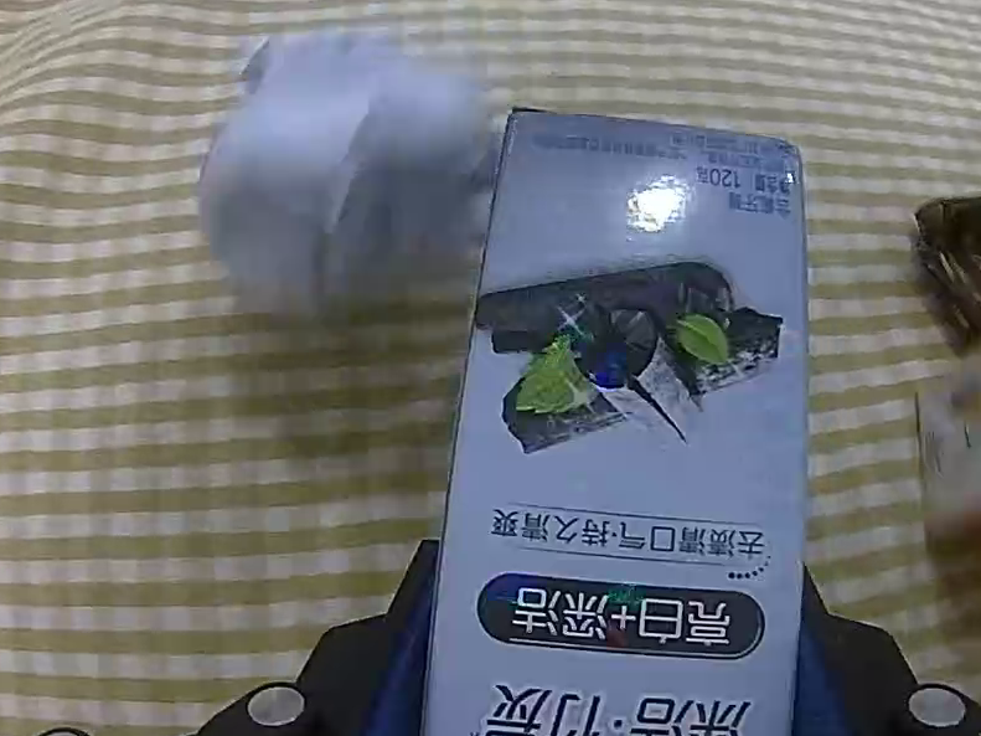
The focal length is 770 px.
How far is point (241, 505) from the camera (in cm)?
14.4
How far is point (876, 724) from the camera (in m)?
0.074
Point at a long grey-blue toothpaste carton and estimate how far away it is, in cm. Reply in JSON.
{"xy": [626, 531], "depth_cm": 9.3}
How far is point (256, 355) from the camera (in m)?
0.157
